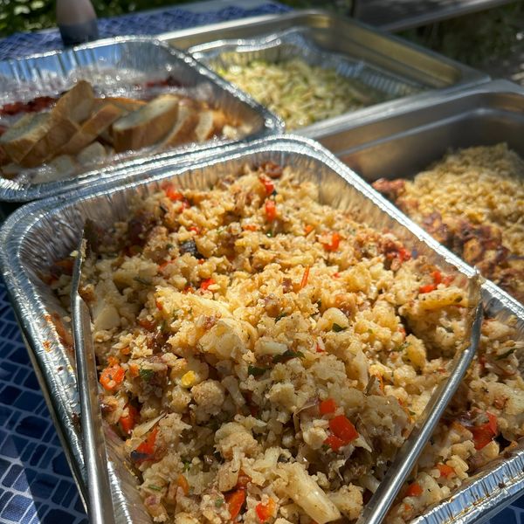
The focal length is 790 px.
<question>Between the chopped green herb at pixel [287, 355] and the baguette slice at pixel [146, 124], which is nearer the lens?</question>
<answer>chopped green herb</answer>
<question>Between the point at [126, 267] and the diced red bell pepper at pixel [146, 448], which is nearer the lens?</question>
<answer>diced red bell pepper at pixel [146, 448]</answer>
<question>Between the point at [280, 351] and the point at [264, 39], which is nearer the lens?</question>
<answer>point at [280, 351]</answer>
<question>Depth estimate for the point at [300, 155], please. (Unit: m) Digits only.</question>
<answer>0.785</answer>
<question>Judging from the image, how far is the chopped green herb at pixel [287, 355] from the diced red bell pepper at pixel [146, 448]? (Unit: m) Digits only.</question>
<answer>0.114</answer>
